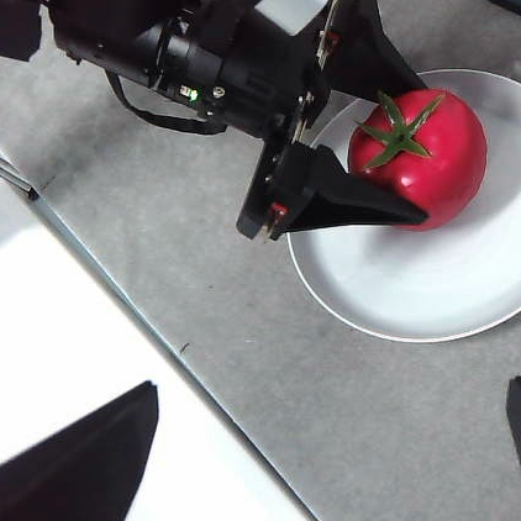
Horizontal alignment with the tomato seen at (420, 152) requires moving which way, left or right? right
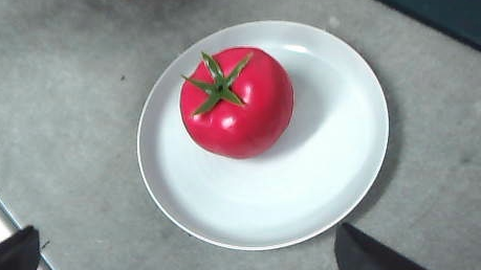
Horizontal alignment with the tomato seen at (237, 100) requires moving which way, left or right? right
